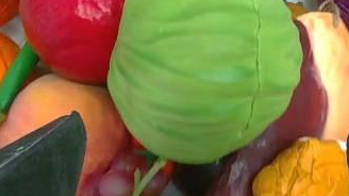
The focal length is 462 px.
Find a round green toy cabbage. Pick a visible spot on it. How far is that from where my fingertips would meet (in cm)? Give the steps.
Where the fingertips would meet: at (213, 133), depth ≈ 14.9 cm
Round green toy cabbage: at (203, 49), depth ≈ 17.0 cm
Forward = object depth − fingertip depth = 17.0 − 14.9 = 2.1 cm
Right of the fingertips ≈ -0.4 cm
Down from the fingertips ≈ -2.8 cm
Total distance = √(forward² + right² + down²) = √(2.1² + (-0.4)² + (-2.8)²) = 3.5 cm
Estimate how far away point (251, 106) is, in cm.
18.4
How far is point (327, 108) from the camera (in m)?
0.26
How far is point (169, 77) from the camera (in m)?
0.17
